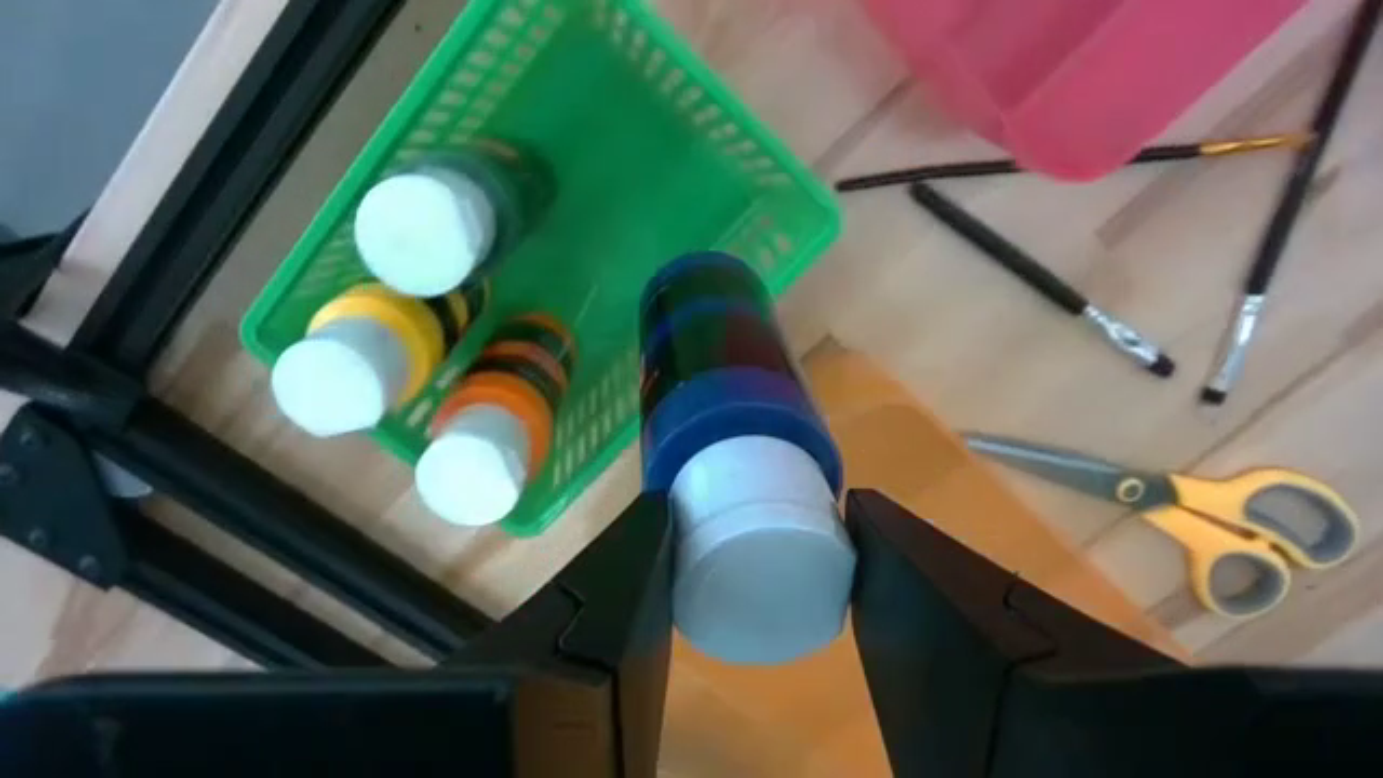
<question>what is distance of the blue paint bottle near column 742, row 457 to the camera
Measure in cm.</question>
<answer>The blue paint bottle near column 742, row 457 sits about 10.2 centimetres away.</answer>
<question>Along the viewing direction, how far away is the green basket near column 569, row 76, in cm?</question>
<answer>Its depth is about 23.2 centimetres.</answer>
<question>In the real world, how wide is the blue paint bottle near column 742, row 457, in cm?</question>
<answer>2.9 centimetres, roughly.</answer>
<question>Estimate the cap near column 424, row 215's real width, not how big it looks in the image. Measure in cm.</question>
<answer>Somewhere near 3.2 centimetres.</answer>
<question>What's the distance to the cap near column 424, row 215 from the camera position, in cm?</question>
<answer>The camera is 15.5 centimetres from the cap near column 424, row 215.</answer>
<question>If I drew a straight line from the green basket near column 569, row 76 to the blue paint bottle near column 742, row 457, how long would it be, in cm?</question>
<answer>Best guess: 18.1 centimetres.</answer>
